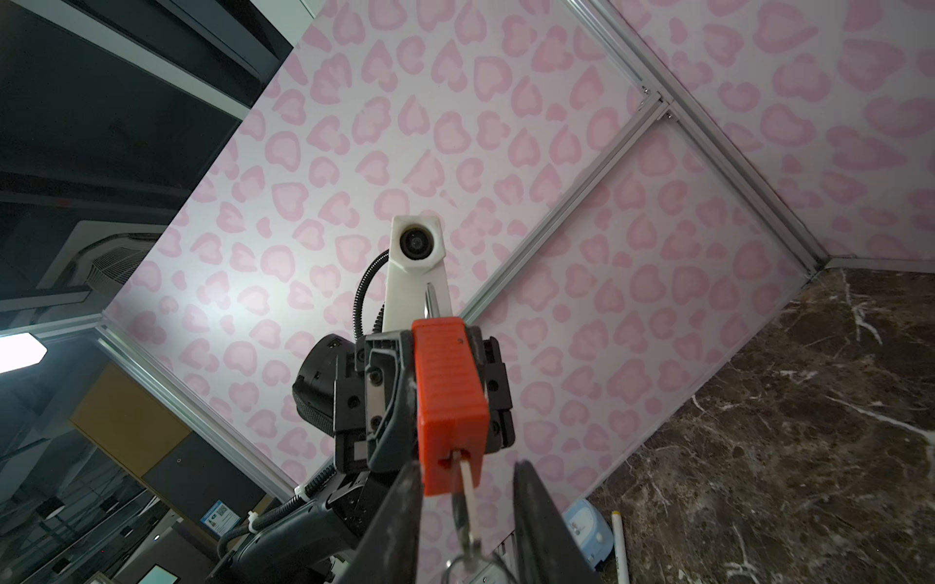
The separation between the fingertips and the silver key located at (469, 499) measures 0.2 in.
